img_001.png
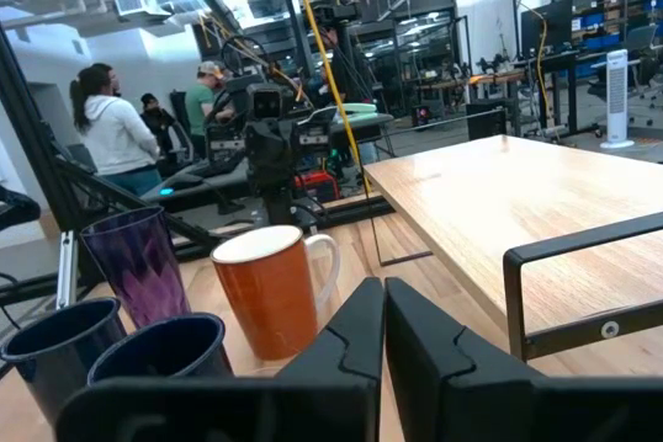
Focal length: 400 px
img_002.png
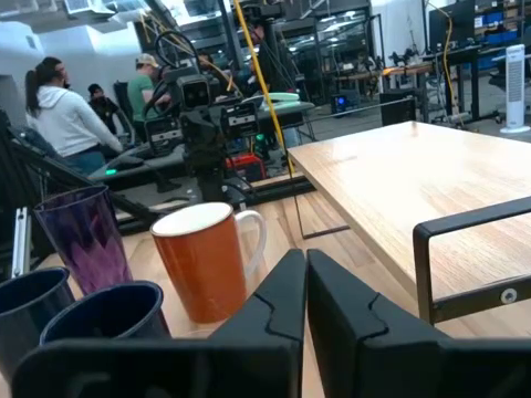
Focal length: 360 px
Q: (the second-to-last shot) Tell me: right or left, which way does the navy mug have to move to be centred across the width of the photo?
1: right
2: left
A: 1
